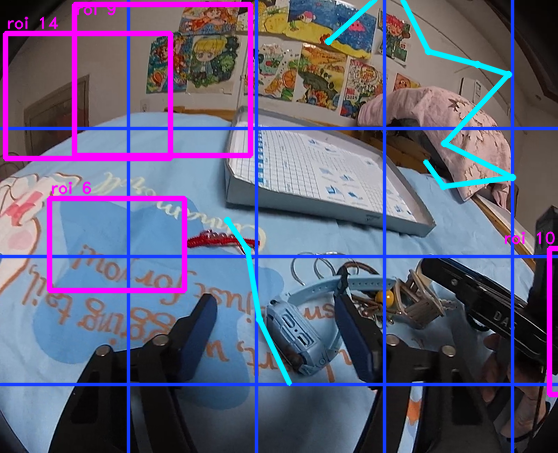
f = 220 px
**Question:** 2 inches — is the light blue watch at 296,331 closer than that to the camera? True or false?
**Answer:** false

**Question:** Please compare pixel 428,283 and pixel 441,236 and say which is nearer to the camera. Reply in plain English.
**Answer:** Pixel 428,283 and pixel 441,236 differ in depth, and the closer of them is pixel 428,283.

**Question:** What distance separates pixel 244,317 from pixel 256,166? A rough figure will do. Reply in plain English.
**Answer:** The actual distance between pixel 244,317 and pixel 256,166 is close to 8 inches.

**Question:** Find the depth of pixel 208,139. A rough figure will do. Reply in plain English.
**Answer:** The picture puts pixel 208,139 at a depth of 11 inches.

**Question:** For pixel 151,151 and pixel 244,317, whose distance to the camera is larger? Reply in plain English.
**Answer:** When pixel 151,151 and pixel 244,317 are compared by camera distance, the farther is pixel 151,151.

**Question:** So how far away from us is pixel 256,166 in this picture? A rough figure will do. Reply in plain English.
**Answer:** Seen from the camera, pixel 256,166 lies at a depth of 11 inches.

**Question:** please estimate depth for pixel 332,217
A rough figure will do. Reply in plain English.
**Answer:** The picture puts pixel 332,217 at a depth of 10 inches.

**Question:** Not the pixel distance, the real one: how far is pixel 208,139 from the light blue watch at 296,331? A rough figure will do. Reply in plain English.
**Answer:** The segment joining pixel 208,139 and the light blue watch at 296,331 has a length of 11 inches.

